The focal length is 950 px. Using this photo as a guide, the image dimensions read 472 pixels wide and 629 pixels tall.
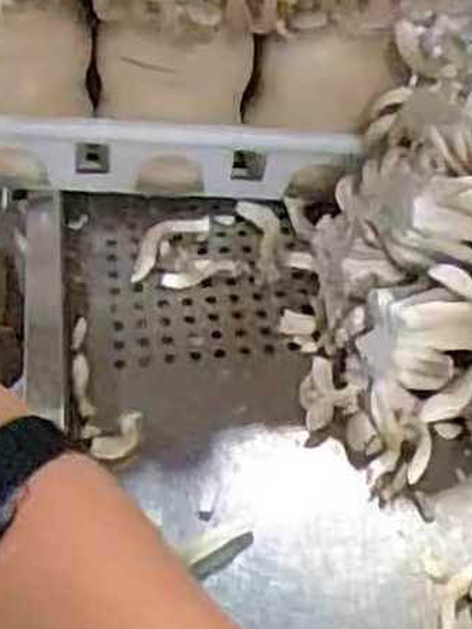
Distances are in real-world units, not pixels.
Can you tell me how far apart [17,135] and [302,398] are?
0.334 m

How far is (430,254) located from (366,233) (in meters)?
0.058

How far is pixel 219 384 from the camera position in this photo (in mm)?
764

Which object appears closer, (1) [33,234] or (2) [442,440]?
(2) [442,440]

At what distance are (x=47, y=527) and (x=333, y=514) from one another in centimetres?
41.6

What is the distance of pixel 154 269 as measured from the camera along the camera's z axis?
2.771ft

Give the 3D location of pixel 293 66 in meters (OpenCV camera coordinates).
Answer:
(0.053, -0.229, 0.860)

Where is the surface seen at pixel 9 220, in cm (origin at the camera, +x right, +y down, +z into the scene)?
(-35.4, -14.7, 148.4)

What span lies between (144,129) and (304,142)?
147 millimetres

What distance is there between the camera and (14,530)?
0.299m

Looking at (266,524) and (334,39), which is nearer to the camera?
(266,524)

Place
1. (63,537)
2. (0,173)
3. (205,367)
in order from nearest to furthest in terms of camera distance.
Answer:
(63,537) → (205,367) → (0,173)

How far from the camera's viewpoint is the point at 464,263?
72.0 cm

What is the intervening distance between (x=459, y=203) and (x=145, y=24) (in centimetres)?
28.5

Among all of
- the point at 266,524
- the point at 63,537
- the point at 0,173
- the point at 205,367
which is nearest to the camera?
the point at 63,537

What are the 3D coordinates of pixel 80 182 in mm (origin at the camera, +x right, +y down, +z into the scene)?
(-146, -124, 886)

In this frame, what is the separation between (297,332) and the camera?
797 mm

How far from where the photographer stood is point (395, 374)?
709mm

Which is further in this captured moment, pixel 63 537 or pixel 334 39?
pixel 334 39

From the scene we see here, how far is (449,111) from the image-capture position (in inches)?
29.56

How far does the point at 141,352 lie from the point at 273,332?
0.365 ft

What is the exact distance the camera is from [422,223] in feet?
2.324

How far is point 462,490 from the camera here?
2.290ft
